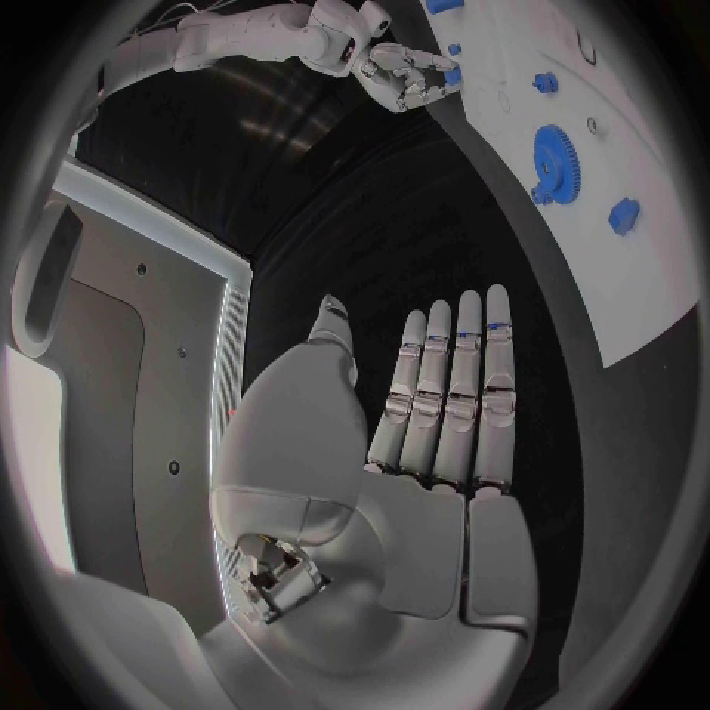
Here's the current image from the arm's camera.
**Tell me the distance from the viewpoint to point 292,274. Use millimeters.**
roughly 943 mm

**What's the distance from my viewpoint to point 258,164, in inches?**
roughly 33.1 in

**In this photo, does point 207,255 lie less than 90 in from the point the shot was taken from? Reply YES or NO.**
YES

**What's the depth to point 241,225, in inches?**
roughly 45.7 in

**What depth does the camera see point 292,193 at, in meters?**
roughly 1.019 m

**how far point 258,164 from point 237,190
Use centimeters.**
roughly 21.2 cm

